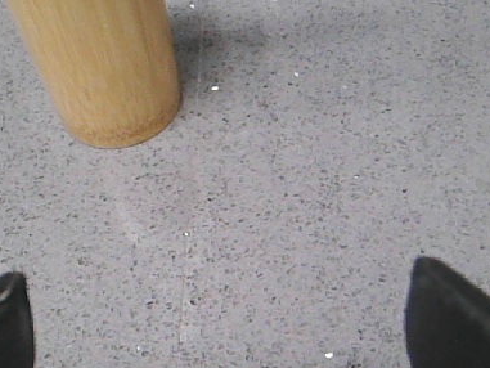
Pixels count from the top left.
Q: Which side of the gripper, from the camera's view, would an incorrect description put the cup on, left or right?
A: right
Q: What sign is the cup's horizontal offset from centre if leftward counts as positive, negative or positive?
A: positive
